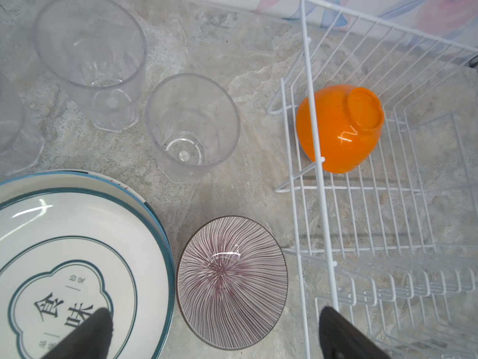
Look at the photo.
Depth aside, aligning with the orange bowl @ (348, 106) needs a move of 6 inches right and 2 inches up.
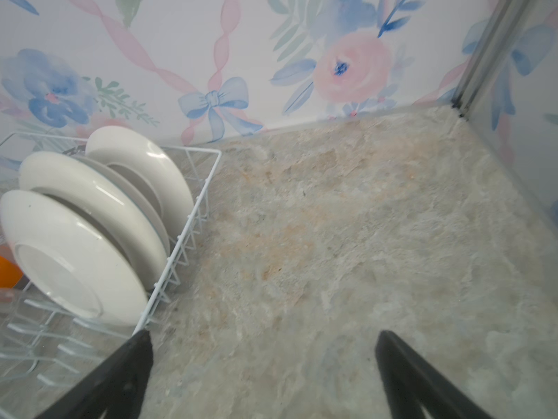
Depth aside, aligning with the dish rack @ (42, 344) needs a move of 12 inches left and 9 inches down.
